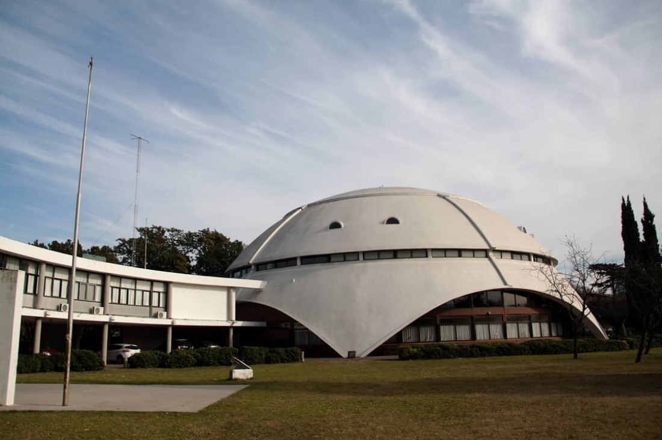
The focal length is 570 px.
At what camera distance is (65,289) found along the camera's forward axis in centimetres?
3203

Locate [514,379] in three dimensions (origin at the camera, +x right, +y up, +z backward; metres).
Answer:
(6.42, -5.58, -20.03)

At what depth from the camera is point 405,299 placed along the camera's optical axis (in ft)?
132

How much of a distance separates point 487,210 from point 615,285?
85.5 ft

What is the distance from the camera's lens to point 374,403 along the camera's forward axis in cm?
1526

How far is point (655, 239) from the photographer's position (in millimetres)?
54625

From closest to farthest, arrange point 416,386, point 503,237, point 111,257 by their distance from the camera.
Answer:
1. point 416,386
2. point 503,237
3. point 111,257

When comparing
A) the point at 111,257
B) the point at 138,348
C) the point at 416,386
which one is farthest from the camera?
the point at 111,257

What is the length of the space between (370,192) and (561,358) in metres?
24.7

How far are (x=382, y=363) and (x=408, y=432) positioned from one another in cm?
2072

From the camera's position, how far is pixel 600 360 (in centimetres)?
2920

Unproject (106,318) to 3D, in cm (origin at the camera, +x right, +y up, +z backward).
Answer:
(-1313, -577, -3362)

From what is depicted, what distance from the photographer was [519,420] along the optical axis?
12.3 m

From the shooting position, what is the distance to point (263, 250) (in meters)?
50.2

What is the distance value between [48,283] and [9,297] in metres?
17.3

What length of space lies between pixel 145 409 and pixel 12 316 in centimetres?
419

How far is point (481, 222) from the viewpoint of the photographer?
47.3m

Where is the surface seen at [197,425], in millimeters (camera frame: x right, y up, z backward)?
(-2824, -4353, -12156)

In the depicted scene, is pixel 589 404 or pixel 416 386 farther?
pixel 416 386

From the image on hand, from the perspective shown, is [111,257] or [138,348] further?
[111,257]

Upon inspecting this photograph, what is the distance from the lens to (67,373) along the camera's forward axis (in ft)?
47.5

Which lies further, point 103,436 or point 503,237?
point 503,237

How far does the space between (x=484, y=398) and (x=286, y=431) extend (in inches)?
248
